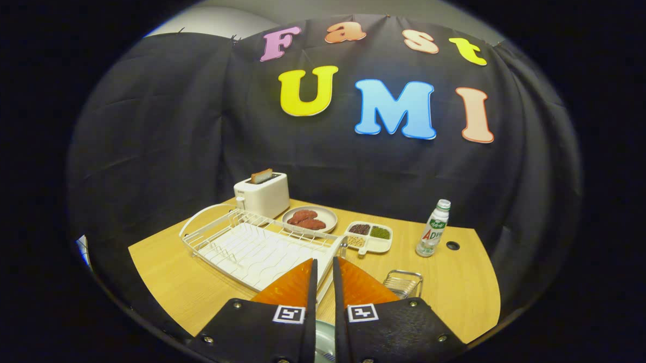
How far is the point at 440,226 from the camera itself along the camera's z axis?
37.6 centimetres

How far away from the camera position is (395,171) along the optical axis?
721 millimetres

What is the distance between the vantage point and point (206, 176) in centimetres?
91.9

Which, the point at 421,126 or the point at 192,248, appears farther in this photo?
the point at 421,126

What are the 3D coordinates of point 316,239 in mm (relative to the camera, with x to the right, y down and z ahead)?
(-20, 206, 527)

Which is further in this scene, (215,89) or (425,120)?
(215,89)

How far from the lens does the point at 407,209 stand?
0.738m

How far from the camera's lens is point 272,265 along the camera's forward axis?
38.9cm

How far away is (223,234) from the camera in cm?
51.9

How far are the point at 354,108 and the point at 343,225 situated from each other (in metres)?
0.561

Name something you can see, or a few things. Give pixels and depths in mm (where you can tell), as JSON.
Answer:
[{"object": "white wire dish rack", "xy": [246, 248]}, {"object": "wooden table", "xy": [165, 269]}, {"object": "white toaster", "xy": [263, 194], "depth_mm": 587}, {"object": "small bottle", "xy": [433, 229], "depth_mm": 387}, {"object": "small metal wire basket", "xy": [403, 283]}, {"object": "plate", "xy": [325, 341]}]

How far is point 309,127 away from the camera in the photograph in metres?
0.803

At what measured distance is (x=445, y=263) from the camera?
36.8cm

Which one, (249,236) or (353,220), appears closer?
(249,236)

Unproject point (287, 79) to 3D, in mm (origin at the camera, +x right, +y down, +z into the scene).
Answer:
(-185, -609, 763)

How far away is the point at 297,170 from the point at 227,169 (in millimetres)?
526

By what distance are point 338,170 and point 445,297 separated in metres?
0.704

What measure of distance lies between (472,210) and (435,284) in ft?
1.791
